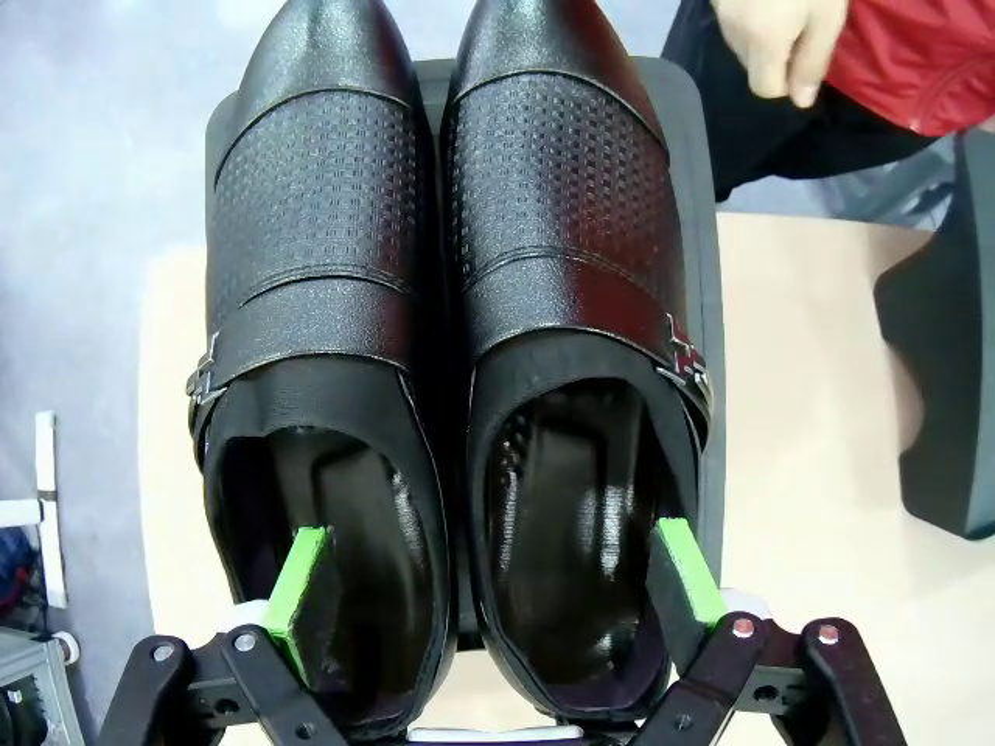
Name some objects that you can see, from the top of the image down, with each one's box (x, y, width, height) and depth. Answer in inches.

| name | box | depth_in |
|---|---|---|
| dark gray plastic part | [415, 58, 311, 578] | 8.4 |
| dark gray plastic part | [875, 131, 120, 408] | 10.6 |

